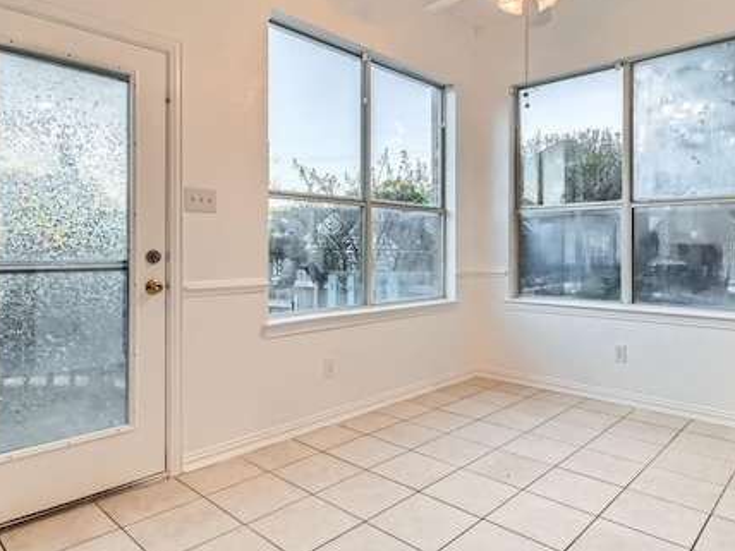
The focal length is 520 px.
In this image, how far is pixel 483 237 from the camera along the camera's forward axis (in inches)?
174

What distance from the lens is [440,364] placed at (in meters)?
4.18

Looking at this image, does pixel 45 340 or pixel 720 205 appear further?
pixel 720 205

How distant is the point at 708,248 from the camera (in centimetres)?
332

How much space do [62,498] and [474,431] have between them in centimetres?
213

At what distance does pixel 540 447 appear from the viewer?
2.87m

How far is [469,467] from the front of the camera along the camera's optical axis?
8.58 feet

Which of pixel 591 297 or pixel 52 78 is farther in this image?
pixel 591 297

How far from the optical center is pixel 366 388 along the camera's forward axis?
3597mm

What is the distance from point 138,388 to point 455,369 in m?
2.60

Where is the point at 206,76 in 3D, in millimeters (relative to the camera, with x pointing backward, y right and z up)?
(-2695, -814, 1021)

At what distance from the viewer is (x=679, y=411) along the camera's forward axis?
3.37 meters

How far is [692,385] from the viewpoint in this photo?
332 centimetres

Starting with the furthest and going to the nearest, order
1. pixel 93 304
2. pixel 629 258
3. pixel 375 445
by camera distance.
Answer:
1. pixel 629 258
2. pixel 375 445
3. pixel 93 304

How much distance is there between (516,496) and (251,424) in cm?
147

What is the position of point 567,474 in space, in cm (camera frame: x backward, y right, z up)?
(-251, 99, -98)

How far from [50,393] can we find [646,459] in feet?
9.45

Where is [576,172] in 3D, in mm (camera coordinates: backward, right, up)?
(-3933, 1630, 801)

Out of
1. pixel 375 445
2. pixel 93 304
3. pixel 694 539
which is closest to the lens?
pixel 694 539

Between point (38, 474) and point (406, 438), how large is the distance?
1.79 meters

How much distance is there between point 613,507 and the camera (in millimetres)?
2177

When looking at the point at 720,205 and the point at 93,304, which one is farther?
the point at 720,205

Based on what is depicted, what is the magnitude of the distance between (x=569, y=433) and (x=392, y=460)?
1.14 m
